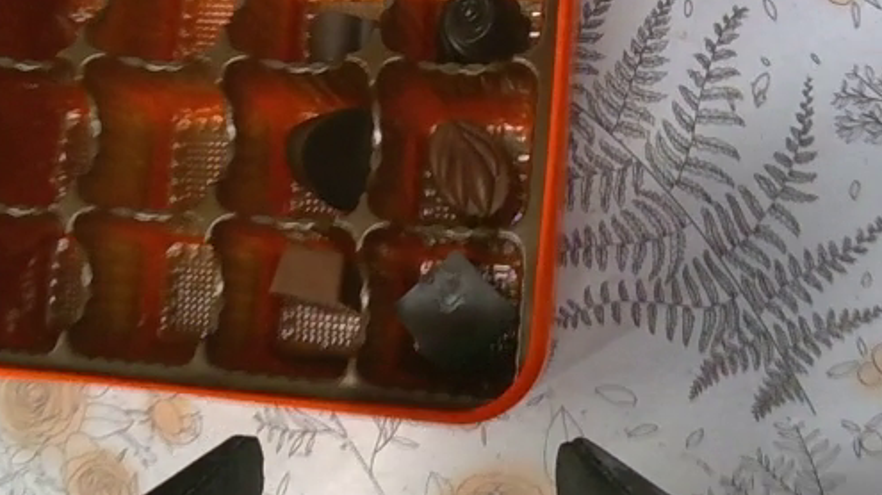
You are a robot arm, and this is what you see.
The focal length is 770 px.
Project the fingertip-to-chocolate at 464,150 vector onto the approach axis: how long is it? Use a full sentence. Measured along the approach axis, the fingertips are short of the chocolate at 464,150 by 11 centimetres.
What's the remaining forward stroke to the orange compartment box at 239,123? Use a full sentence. The approach-axis offset between the TCP and the orange compartment box is 11 centimetres.
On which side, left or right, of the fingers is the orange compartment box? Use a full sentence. To bring the tool in line with the orange compartment box, nudge it left.
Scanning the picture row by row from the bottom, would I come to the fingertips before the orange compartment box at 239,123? Yes.
